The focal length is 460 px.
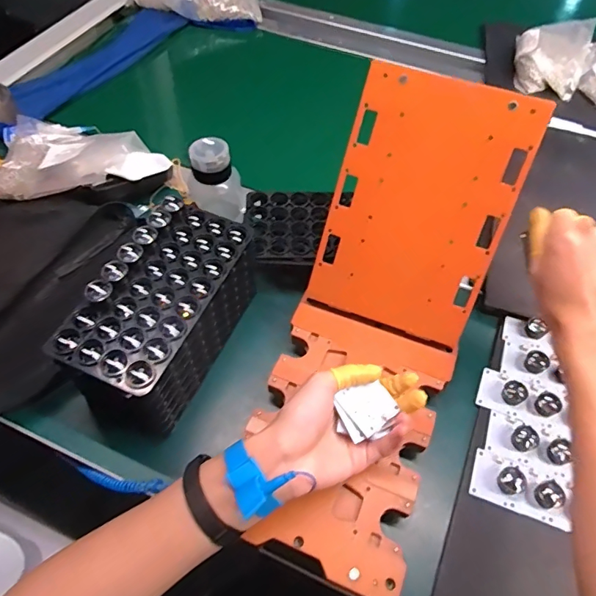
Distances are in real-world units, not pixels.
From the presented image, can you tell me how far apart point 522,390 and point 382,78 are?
1.088 ft

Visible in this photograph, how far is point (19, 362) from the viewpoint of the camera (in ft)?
1.54

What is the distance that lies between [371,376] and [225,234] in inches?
7.79

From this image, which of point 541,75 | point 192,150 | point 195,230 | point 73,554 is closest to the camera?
point 73,554

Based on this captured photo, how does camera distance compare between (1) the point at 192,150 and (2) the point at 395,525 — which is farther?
(1) the point at 192,150

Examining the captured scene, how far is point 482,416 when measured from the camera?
463 mm

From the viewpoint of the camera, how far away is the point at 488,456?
1.435 ft

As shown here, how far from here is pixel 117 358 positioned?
378mm

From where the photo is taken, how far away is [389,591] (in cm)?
35.2

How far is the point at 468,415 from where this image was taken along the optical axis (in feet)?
1.52

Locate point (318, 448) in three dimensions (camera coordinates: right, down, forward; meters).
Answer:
(0.016, 0.117, 0.359)

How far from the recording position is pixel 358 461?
37.8 centimetres

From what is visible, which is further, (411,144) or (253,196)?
(253,196)

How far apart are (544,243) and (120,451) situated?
442 mm

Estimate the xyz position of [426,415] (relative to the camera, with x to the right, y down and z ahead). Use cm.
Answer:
(11.9, 10.9, 42.7)

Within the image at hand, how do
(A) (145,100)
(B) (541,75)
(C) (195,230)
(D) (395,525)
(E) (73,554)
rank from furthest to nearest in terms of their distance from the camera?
(A) (145,100), (B) (541,75), (C) (195,230), (D) (395,525), (E) (73,554)

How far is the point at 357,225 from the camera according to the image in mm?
453

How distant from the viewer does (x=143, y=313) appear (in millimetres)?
402

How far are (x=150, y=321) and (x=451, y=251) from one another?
0.28 m

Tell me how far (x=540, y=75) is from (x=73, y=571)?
2.985 feet

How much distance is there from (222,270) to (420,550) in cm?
30.5

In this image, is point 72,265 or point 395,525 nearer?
point 395,525

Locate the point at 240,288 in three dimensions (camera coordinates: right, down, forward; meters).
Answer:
(-0.061, -0.010, 0.492)
